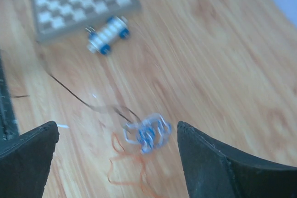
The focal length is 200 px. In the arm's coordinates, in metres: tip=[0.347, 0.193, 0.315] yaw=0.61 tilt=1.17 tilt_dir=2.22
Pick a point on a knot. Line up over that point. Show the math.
Knot: pixel (147, 133)
Going straight down, the gripper lands at: (136, 150)
Gap right in the picture ≈ 0.025 m
Gap up in the picture ≈ 0.037 m
Picture right, in the arm's axes = (cos(yaw), sin(yaw)) = (cos(0.61), sin(0.61)) = (0.820, 0.573)
Picture up, in the arm's axes = (-sin(yaw), cos(yaw)) = (-0.573, 0.820)
Move = gap right × picture right + gap up × picture up = 0.025 × (0.820, 0.573) + 0.037 × (-0.573, 0.820) = (-0.001, 0.045) m
Goal = tip + move = (0.347, 0.193) + (-0.001, 0.045) = (0.346, 0.238) m
Length of the move = √((-0.001)² + 0.045²) = 0.045 m
Lined up before moving (within 0.02 m)? 0.045 ≥ 0.02, so no
